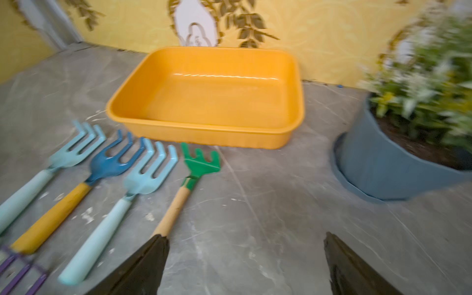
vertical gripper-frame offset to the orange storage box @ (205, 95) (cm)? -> Up 1.0 cm
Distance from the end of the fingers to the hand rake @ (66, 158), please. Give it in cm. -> 41.9 cm
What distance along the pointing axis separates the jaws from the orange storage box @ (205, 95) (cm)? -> 37.7 cm
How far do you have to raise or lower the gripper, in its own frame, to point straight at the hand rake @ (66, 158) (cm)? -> Down 7.6 cm
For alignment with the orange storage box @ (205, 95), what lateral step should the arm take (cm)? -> Left 9.1 cm
